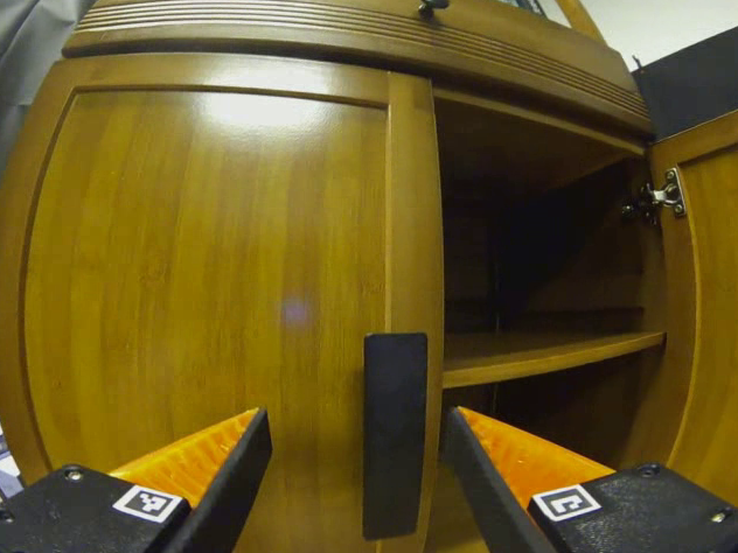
Comparing the spot at column 138, row 400 with the wooden shoe cabinet near column 361, row 26, the object at greater depth is the wooden shoe cabinet near column 361, row 26.
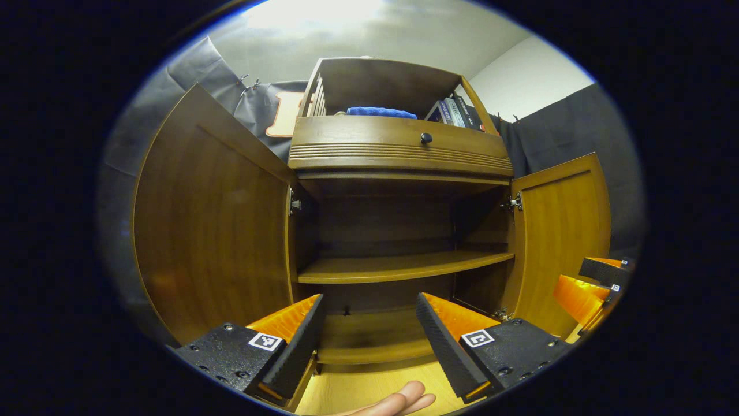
Comparing the shoe cabinet near column 399, row 156 with the spot at column 377, row 236, the object at greater depth is the spot at column 377, row 236.
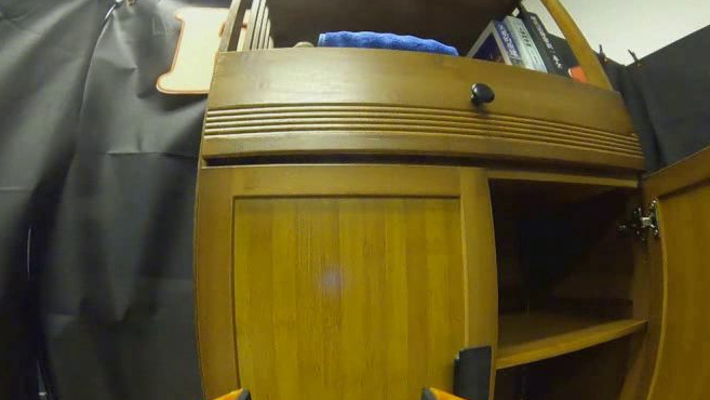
Comparing the spot at column 144, row 79 with the spot at column 271, row 156, the object at greater depth is the spot at column 144, row 79.
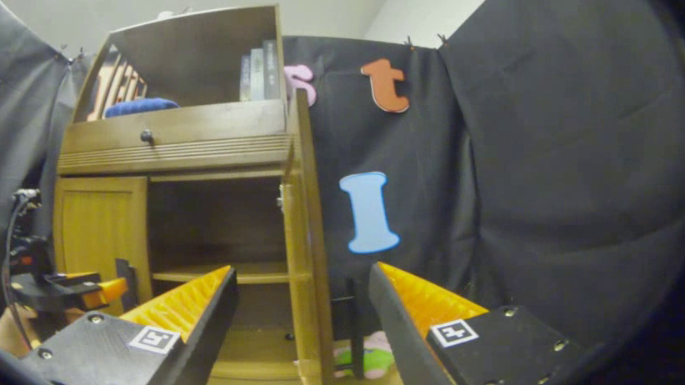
Comparing the blue cloth near column 140, row 106 with the spot at column 359, row 55, the object at greater depth is the spot at column 359, row 55.
